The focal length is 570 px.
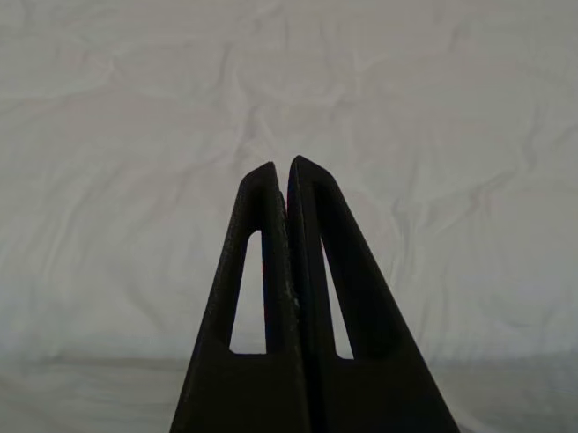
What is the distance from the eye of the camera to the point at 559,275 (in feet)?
1.667

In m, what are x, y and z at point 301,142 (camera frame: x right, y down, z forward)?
(0.010, -0.077, 0.592)

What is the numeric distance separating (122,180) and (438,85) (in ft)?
1.350

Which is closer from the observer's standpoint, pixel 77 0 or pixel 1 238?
pixel 1 238

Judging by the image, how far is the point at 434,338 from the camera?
460 millimetres

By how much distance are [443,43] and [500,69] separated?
0.296ft

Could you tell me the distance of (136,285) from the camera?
441mm

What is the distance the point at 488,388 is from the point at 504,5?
68.8 cm

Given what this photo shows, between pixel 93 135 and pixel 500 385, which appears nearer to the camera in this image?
pixel 500 385

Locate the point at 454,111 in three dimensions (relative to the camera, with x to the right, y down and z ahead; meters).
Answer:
(0.186, -0.122, 0.673)

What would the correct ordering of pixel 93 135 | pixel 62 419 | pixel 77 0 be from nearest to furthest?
pixel 62 419 < pixel 93 135 < pixel 77 0

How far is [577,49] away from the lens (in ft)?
2.737

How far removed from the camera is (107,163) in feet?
1.741

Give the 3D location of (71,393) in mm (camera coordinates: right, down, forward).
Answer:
(-172, 140, 435)

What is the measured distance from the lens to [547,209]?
1.842 feet

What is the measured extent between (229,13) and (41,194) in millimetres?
446

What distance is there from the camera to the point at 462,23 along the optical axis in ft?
2.853

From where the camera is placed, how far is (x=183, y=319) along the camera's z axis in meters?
0.431

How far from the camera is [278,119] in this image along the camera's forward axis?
61.9cm

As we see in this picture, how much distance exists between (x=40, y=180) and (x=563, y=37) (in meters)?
0.756

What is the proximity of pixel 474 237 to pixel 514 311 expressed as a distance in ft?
0.246

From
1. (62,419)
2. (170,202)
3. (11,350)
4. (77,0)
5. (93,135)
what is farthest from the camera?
(77,0)
